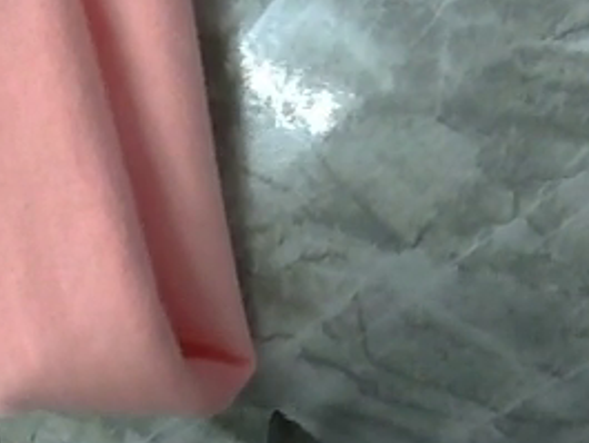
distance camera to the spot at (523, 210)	13.0 centimetres
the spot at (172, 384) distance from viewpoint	13.7 centimetres
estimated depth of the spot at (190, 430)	16.4 centimetres
